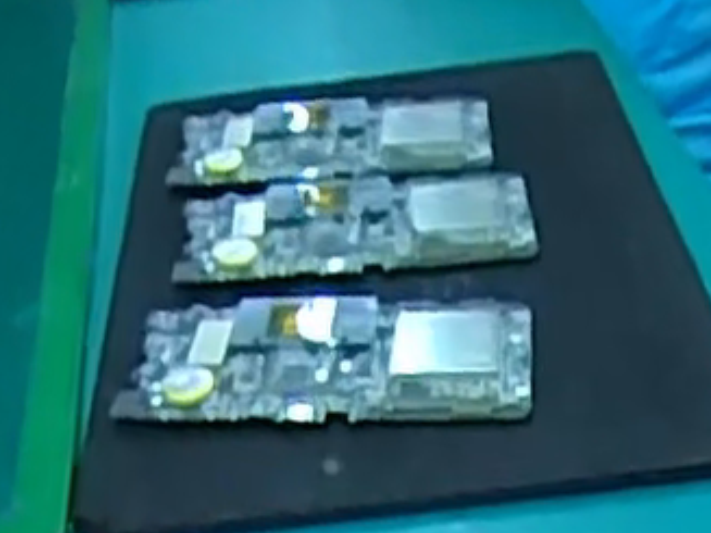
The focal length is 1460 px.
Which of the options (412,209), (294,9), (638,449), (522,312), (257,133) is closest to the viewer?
(638,449)

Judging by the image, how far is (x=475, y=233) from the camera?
25.05 inches

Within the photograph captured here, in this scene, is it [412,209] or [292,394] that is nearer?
[292,394]

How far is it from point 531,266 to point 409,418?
11.0 cm

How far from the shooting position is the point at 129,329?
595 millimetres

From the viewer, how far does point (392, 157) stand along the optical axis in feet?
2.289

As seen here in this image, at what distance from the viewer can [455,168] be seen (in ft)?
2.268

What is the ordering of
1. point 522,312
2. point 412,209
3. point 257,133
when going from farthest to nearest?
point 257,133
point 412,209
point 522,312

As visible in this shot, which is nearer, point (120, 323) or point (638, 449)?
point (638, 449)

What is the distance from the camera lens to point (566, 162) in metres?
0.679

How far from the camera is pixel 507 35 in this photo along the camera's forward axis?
1.010 m

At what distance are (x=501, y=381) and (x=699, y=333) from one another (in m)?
0.084

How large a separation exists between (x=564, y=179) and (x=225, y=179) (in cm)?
16.2

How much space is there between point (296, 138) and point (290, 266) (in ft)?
0.371

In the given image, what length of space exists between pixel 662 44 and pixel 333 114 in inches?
14.69

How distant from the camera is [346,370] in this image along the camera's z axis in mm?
558

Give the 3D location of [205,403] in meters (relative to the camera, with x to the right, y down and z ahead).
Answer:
(-0.056, 0.052, 0.549)

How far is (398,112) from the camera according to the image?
0.737 m

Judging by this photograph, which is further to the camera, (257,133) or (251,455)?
(257,133)

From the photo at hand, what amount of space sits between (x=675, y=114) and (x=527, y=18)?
126 millimetres

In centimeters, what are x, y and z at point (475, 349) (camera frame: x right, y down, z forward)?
(4.6, 3.2, 55.9)

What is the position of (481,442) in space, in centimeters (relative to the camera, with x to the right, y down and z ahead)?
(4.5, 6.2, 51.8)

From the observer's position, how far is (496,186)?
2.151 ft
